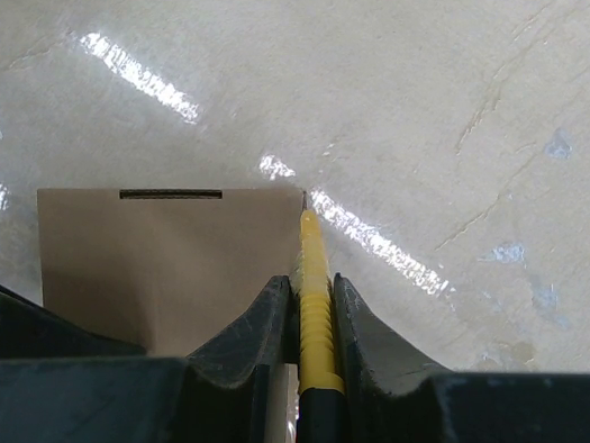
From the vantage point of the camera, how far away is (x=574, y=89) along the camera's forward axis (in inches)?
10.04

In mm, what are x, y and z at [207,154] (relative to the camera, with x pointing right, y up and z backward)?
(-49, 38, -253)

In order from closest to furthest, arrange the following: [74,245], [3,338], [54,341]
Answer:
[3,338] < [54,341] < [74,245]

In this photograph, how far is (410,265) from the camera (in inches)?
10.20

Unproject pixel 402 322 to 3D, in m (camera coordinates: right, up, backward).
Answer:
(0.065, -0.060, -0.261)

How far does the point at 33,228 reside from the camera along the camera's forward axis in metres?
0.254

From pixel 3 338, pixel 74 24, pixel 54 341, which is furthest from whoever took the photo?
pixel 74 24

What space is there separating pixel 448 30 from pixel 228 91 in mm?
131

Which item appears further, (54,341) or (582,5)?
(582,5)

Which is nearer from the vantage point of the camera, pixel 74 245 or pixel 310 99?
pixel 74 245

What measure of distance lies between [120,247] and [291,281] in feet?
0.390

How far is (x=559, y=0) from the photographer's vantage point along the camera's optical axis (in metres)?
0.252

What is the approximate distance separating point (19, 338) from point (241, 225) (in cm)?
10.6

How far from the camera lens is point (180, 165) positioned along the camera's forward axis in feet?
0.832

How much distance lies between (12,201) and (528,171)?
0.298m

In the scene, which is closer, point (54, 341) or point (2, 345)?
point (2, 345)

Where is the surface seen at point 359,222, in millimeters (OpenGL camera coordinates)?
(37, 0, -257)

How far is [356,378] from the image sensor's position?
68 millimetres

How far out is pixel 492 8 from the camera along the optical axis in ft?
0.826

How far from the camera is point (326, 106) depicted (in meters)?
0.253

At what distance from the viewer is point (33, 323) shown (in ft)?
0.488

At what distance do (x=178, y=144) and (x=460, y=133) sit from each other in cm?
16.2

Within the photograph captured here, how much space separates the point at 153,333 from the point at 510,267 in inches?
8.15
